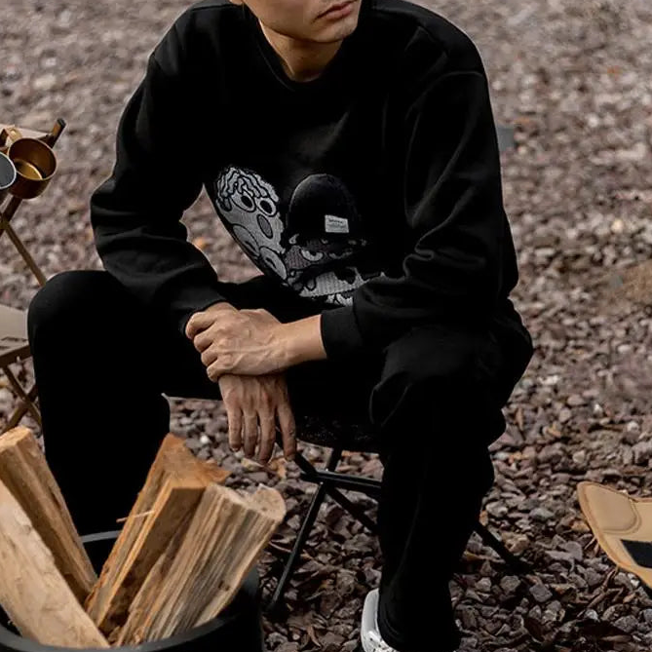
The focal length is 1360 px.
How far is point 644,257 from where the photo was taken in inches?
184

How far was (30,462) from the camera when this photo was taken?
2188 mm

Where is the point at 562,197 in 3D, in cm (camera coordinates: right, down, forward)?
(89, -49, 510)

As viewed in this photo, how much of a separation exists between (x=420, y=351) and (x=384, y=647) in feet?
2.24

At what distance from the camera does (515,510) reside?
3.34 metres

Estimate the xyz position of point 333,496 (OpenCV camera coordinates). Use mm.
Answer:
(17, 368, 2934)

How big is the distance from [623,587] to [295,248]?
1.07 m

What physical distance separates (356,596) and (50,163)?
118 centimetres

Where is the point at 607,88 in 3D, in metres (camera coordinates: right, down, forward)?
(1.21, -1.02, 5.80)

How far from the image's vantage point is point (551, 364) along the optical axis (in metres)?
4.10

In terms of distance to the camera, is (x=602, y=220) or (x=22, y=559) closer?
(x=22, y=559)

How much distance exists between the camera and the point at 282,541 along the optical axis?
3.27 meters

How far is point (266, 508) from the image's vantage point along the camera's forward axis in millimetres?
2014

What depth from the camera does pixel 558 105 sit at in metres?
5.71

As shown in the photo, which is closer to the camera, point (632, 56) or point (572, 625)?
point (572, 625)

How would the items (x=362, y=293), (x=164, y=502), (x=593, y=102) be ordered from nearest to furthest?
(x=164, y=502) → (x=362, y=293) → (x=593, y=102)

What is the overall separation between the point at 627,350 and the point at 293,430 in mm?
1859

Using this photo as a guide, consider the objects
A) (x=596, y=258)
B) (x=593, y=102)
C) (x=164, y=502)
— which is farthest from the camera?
(x=593, y=102)

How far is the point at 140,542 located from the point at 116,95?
416 centimetres

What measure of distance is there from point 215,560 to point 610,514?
0.84 metres

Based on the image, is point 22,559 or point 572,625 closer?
point 22,559

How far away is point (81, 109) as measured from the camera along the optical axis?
5.87m

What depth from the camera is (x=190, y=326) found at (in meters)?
2.57
